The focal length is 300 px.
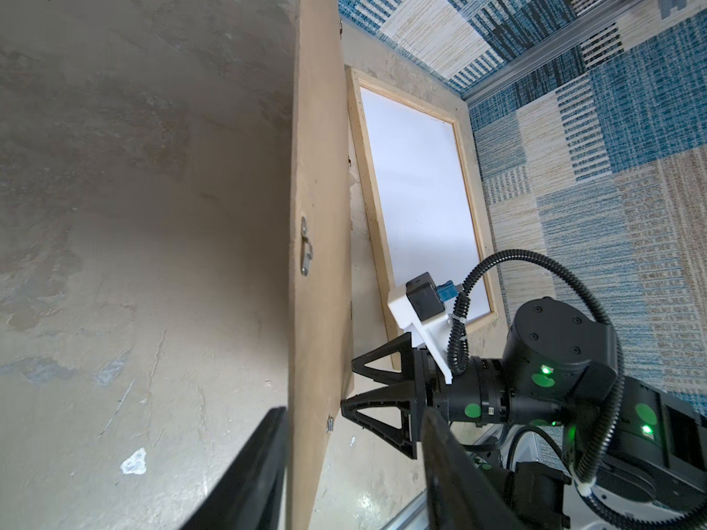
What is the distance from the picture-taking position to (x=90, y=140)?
24.4 centimetres

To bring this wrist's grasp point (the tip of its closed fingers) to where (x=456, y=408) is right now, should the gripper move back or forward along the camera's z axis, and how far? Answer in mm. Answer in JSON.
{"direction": "forward", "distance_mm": 184}

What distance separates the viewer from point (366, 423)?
0.291 m

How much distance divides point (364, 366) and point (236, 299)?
0.163 meters

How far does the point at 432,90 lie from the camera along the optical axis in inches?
26.01

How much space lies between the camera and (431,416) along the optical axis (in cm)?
8.9

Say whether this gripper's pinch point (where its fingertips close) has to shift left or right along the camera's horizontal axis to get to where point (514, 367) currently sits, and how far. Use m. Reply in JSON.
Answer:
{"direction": "right", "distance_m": 0.139}

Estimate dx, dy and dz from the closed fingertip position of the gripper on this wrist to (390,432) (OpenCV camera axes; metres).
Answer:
(0.036, 0.100, 0.189)

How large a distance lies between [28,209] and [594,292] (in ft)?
2.807

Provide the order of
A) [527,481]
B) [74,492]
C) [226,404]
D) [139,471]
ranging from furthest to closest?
[527,481] > [226,404] > [139,471] > [74,492]

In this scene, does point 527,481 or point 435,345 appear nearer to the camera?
point 435,345

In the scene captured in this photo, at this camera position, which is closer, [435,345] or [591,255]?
[435,345]

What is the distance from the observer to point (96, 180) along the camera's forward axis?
0.800 ft

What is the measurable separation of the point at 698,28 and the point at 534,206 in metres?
0.359

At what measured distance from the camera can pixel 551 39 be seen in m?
0.640

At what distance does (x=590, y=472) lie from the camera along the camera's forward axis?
0.754ft

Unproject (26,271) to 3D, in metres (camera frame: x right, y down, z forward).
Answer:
(-0.232, 0.005, 0.211)

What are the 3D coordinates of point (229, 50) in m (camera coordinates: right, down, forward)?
(-0.144, -0.235, 0.340)

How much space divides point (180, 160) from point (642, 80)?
0.803m

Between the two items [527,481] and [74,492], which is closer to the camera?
[74,492]

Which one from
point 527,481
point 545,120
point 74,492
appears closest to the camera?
point 74,492

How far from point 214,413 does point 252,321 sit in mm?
83

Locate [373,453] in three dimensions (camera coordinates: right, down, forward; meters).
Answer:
(0.025, 0.226, 0.388)

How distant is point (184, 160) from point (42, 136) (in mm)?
97

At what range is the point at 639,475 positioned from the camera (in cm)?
22.1

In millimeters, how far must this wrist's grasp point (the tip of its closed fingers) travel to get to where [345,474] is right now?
320

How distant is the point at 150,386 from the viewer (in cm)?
24.8
